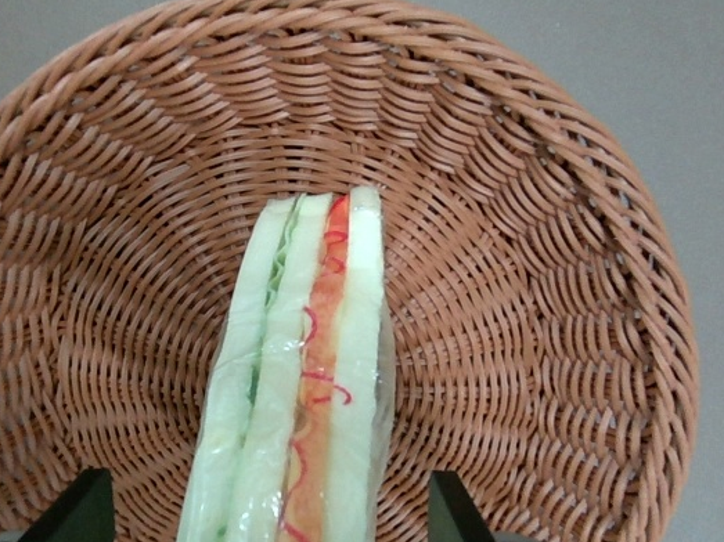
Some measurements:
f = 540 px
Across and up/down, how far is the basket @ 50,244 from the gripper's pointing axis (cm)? left 9.8 / up 6.7
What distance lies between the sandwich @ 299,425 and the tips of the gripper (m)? 0.026
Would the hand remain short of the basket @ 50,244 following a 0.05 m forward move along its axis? Yes
